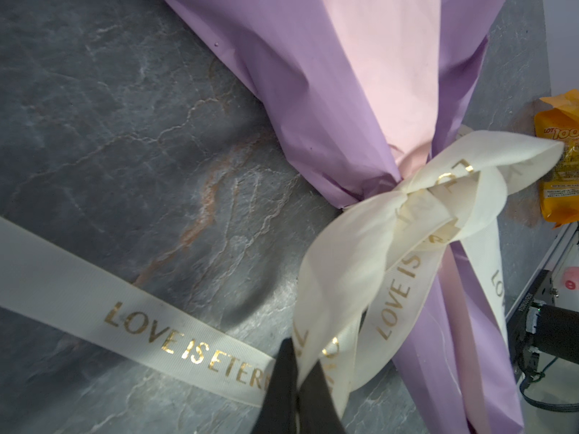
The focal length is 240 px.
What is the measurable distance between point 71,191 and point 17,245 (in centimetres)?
2.5

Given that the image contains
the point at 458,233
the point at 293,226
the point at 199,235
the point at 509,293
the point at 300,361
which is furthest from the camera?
the point at 509,293

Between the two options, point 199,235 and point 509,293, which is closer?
point 199,235

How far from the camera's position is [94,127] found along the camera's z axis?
10.6cm

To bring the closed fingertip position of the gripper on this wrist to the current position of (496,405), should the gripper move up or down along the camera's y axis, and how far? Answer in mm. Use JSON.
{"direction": "down", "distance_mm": 38}

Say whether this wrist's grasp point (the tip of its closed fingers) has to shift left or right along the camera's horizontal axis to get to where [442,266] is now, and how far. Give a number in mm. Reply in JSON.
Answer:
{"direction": "right", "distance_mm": 80}

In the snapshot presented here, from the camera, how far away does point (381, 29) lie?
82 millimetres

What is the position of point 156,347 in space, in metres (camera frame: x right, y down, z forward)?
(-0.064, 0.059, 0.120)

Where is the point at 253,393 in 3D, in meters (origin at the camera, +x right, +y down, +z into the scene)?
(-0.021, 0.097, 0.145)

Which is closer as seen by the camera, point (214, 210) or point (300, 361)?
point (300, 361)

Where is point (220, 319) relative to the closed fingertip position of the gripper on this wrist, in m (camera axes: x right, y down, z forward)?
(-0.038, 0.002, 0.040)

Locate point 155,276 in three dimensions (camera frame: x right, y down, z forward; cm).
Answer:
(-6.4, 2.7, 11.9)

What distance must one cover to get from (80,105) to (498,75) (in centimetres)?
42.3

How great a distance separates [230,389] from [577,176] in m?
0.509

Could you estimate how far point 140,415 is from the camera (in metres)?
0.117

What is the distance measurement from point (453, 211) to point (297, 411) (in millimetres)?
99

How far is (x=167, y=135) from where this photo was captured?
12.0 cm

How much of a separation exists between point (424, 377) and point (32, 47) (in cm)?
22.8

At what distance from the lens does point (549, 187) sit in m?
0.370

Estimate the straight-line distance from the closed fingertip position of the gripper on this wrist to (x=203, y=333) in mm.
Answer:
59

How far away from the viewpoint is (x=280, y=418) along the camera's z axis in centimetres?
6.0

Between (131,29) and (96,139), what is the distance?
5.0 cm

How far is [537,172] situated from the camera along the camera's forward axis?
0.118 metres

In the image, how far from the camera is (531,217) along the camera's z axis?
36.7 centimetres

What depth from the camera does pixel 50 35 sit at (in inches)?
3.88

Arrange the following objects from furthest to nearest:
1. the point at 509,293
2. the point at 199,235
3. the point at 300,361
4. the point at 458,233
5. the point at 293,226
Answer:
the point at 509,293 > the point at 293,226 > the point at 199,235 > the point at 458,233 > the point at 300,361
